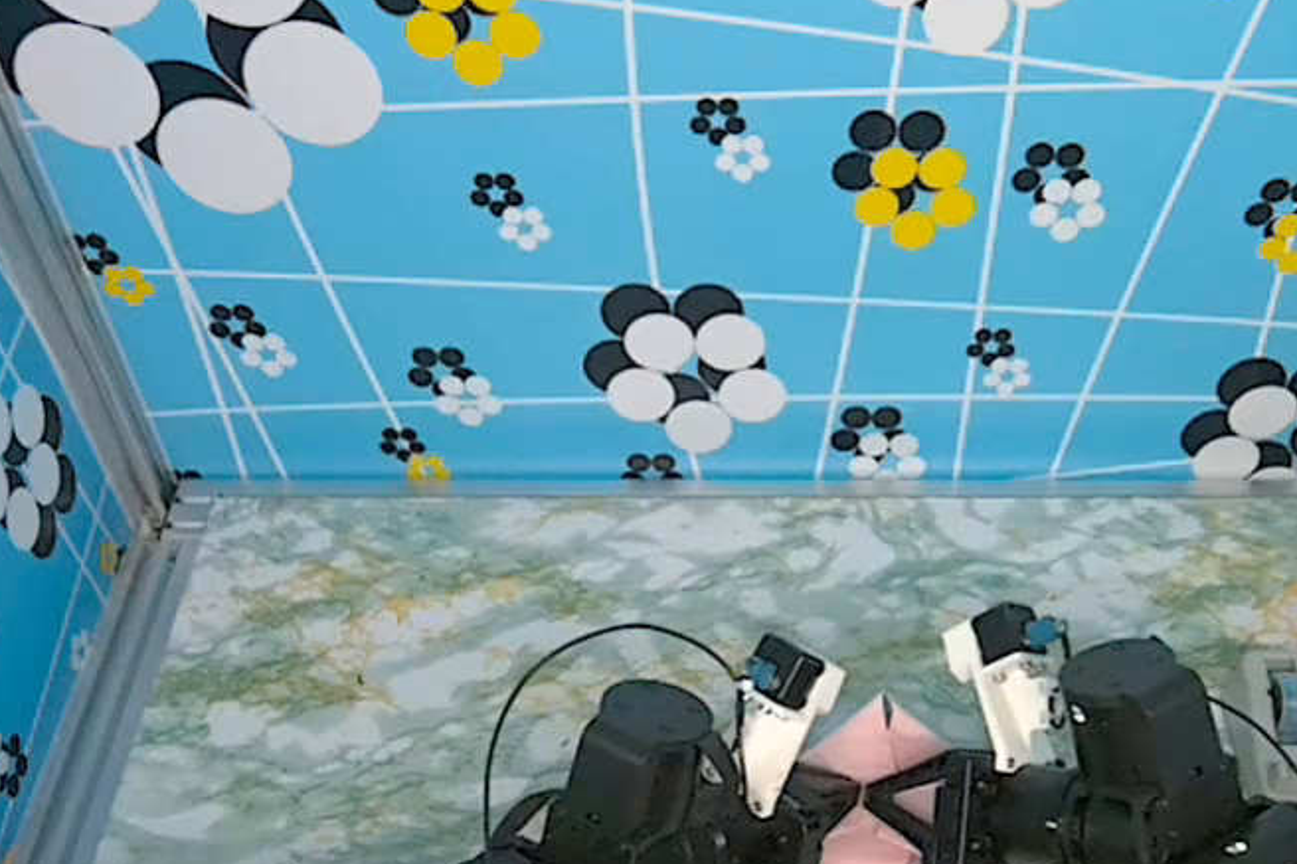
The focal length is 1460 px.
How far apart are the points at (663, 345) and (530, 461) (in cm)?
17.1
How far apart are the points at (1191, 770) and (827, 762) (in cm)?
25.8
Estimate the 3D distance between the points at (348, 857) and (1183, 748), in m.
0.597
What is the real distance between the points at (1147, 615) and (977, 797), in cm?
44.5
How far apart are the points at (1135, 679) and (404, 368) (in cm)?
72.2
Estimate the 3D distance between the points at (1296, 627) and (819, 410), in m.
0.420
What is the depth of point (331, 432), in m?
1.236
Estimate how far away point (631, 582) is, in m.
1.172
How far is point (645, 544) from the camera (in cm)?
120.1
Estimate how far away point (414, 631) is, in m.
1.144
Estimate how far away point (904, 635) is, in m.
1.140
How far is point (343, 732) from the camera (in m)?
1.078
